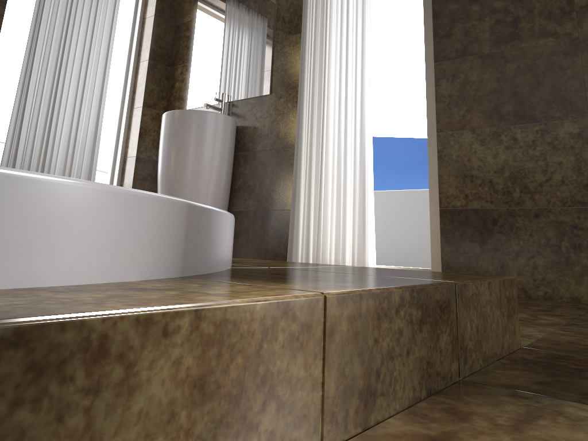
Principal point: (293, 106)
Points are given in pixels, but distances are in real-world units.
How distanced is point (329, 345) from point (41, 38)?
3028 mm

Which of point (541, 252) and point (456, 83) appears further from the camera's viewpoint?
point (456, 83)

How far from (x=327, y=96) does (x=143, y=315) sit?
8.22 feet

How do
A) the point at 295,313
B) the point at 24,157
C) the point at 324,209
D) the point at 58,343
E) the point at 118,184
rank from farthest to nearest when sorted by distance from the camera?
1. the point at 118,184
2. the point at 24,157
3. the point at 324,209
4. the point at 295,313
5. the point at 58,343

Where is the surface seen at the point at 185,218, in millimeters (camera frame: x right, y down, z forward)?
(-125, 129, 572)

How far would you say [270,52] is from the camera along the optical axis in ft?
10.4

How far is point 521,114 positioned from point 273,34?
160 centimetres

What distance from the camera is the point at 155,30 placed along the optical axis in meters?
3.72

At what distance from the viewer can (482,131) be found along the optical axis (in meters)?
2.25

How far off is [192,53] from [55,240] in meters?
3.36

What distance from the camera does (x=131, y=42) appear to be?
3770mm

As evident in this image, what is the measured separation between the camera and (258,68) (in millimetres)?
3201

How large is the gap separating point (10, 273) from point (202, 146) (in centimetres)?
250

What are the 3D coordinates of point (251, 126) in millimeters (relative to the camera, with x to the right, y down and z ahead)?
(-270, 128, 3127)

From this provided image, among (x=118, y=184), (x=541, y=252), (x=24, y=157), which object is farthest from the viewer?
(x=118, y=184)

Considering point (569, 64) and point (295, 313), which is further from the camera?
point (569, 64)

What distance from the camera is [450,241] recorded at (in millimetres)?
2219

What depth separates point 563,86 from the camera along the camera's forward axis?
2097 millimetres

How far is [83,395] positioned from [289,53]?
2865 millimetres

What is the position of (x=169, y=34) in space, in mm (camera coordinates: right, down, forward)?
(-961, -556, 3819)

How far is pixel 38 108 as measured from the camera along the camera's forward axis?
2878mm

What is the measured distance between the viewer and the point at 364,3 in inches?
109

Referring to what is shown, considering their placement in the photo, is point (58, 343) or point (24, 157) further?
point (24, 157)
